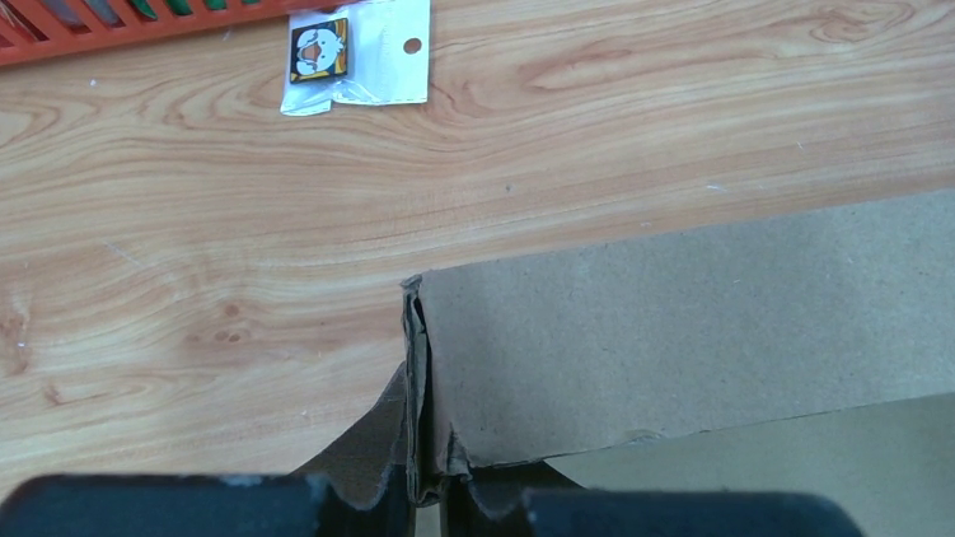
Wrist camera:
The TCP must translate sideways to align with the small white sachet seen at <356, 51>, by 3.3 cm to the left.
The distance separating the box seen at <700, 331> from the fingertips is 8.3 cm.
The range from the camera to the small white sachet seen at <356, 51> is 23.6 cm.
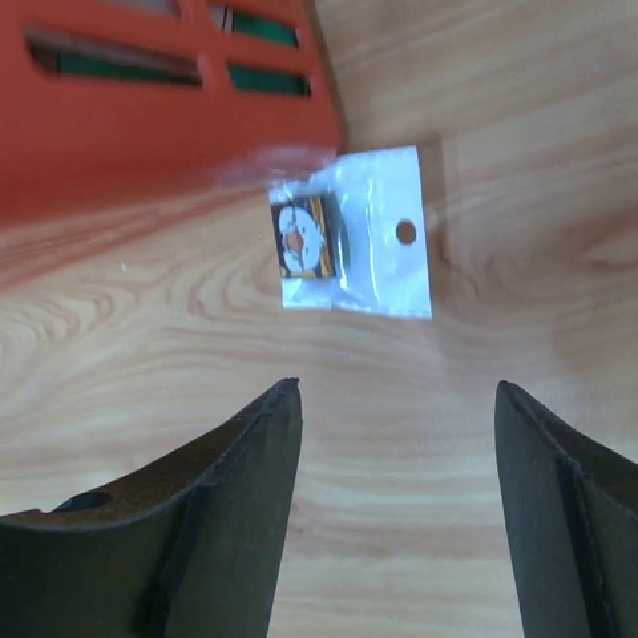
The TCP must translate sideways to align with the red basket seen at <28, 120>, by 5.4 cm to the left.
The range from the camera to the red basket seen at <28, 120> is 8.5 cm.
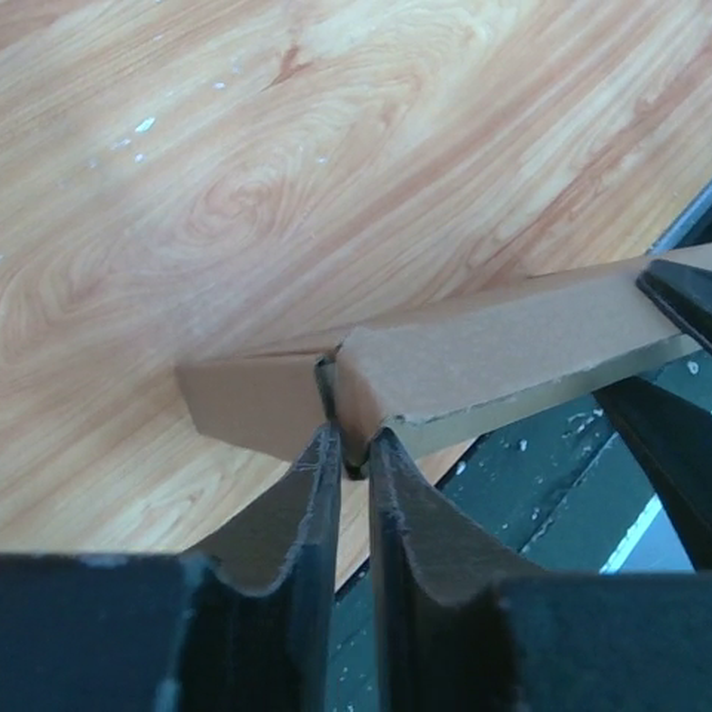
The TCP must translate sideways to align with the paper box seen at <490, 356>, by 3.3 cm to the right.
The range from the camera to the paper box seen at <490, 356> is 15.5 cm.
